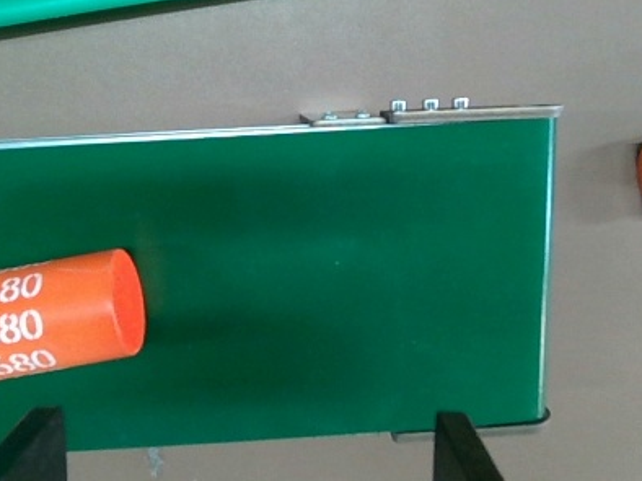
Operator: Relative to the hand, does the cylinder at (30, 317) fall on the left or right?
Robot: left
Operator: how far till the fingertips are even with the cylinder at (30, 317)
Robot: ~2.7 inches
